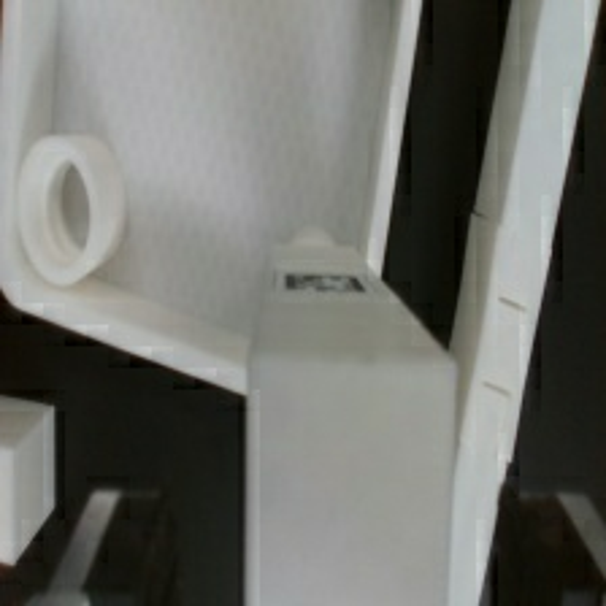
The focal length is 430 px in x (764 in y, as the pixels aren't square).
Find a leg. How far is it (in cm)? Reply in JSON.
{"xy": [353, 434], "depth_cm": 6.4}
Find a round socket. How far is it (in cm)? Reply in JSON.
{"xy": [74, 212], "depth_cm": 19.1}
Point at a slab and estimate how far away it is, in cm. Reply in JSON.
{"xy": [231, 123], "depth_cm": 18.9}
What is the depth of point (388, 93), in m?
0.167
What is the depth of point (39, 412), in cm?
20.4
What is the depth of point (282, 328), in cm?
7.6
